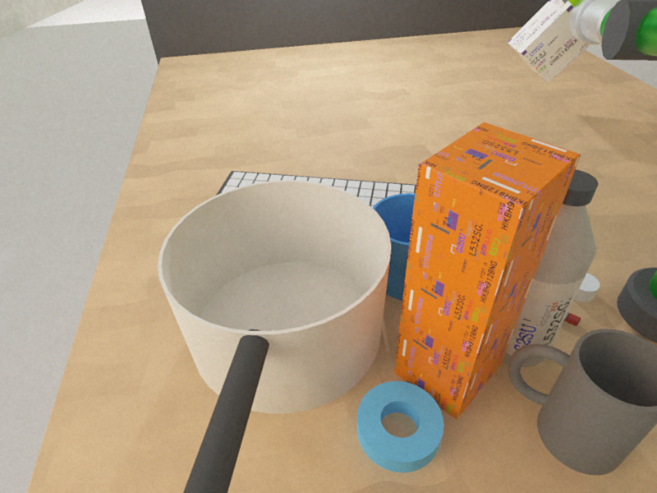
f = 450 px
Of the spot at 613,126 and the spot at 373,460, the more distant from the viewpoint is the spot at 613,126.
Of the mug near 587,412 and the pot near 274,285, the more distant from the viewpoint is the pot.
Of the box near 475,256 and the spot at 398,306, the more distant from the viewpoint is the spot at 398,306.
Of the spot at 370,410 and the spot at 251,244, the more distant from the viewpoint is the spot at 251,244.
Of the spot at 383,122 and the spot at 409,45, the more distant from the viewpoint is the spot at 409,45.
